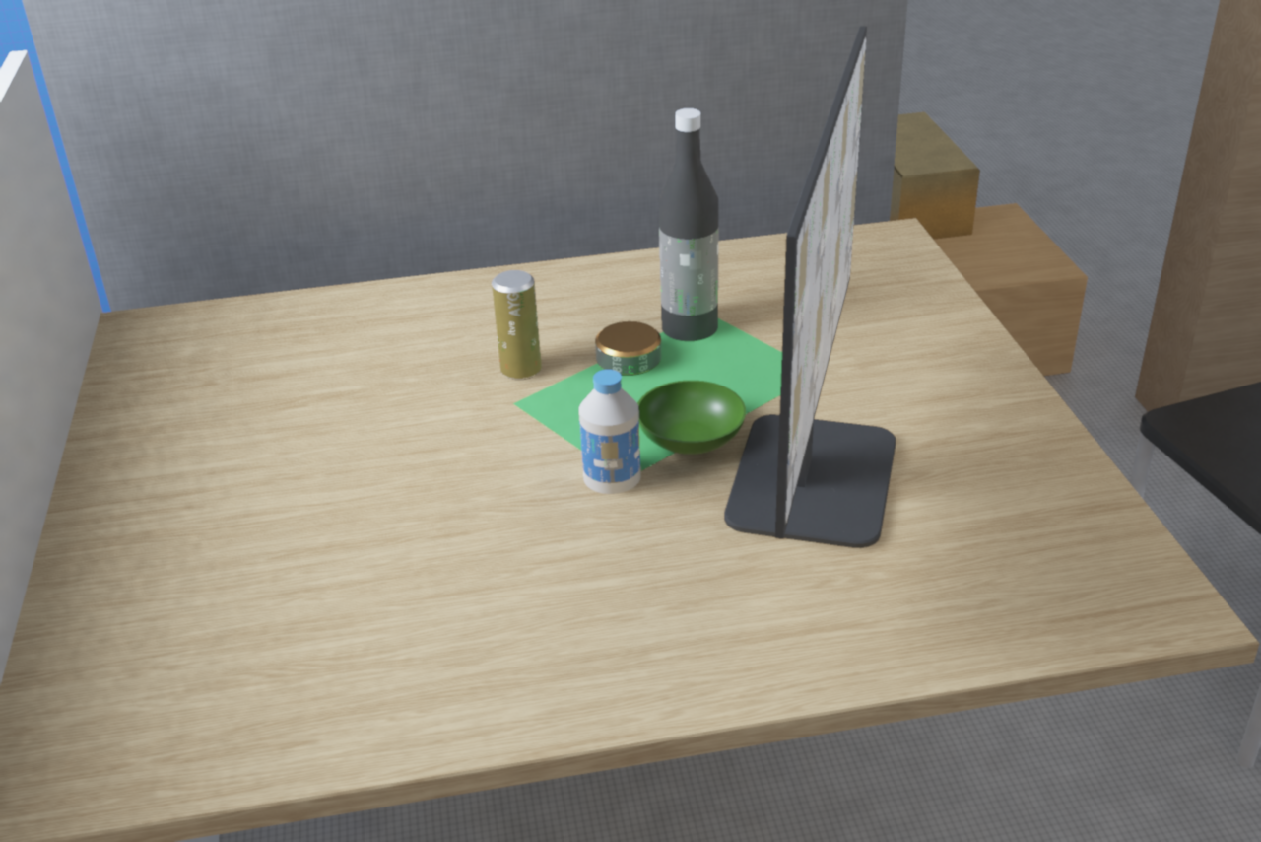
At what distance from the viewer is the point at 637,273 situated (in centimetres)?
195.9

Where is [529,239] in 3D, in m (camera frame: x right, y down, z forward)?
(-0.157, -0.283, 2.126)

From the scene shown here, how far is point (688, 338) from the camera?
5.896ft

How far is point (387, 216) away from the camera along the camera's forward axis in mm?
2062

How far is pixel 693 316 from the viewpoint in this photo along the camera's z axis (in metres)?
1.778

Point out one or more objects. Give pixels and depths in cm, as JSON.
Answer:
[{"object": "bottle", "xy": [689, 240], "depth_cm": 171.4}]

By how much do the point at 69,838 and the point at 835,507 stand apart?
817 millimetres

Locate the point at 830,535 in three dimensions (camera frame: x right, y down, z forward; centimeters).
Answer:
(21.3, 12.2, 145.0)

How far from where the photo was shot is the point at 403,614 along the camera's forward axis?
1.385 metres

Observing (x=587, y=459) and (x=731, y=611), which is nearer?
(x=731, y=611)

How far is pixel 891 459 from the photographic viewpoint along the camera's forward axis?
1.557 m

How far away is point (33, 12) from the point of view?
5.930 feet

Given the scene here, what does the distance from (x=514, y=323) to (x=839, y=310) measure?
0.399 m

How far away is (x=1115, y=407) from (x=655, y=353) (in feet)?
5.942

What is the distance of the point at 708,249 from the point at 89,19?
34.95 inches

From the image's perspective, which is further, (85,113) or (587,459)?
(85,113)

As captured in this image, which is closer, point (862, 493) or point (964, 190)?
point (862, 493)

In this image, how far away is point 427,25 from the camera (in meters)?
1.912
